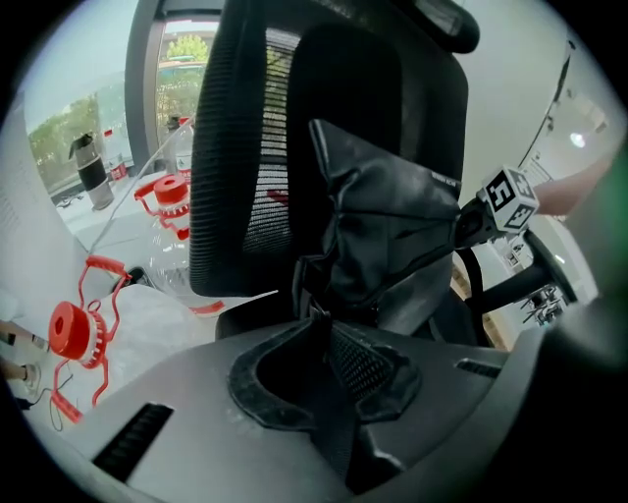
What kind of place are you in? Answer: An indoor room, likely an office, beside a window
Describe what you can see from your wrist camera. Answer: A black chair with a mesh back stands in the middle of the view, with a shiny black bag-like item in front of it and a cube with black-and-white marker patterns to the right. On the left are large clear bottles with red caps and handles, and more bottles stand near a window with greenery outside. Parts of a dark gripper fill the bottom of the view.
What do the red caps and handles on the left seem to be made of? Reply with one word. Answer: Plastic
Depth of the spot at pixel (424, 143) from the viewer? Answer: approx. 14.8 centimeters
